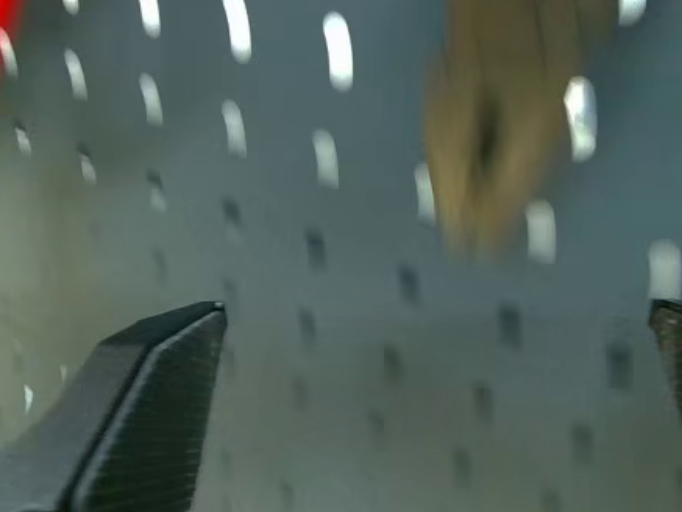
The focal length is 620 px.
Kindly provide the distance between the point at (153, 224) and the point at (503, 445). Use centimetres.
~10.1 cm
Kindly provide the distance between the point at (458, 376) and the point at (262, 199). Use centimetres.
~5.9 cm
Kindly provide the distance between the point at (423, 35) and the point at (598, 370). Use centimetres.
~7.3 cm
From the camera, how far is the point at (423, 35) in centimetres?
~10.9 cm
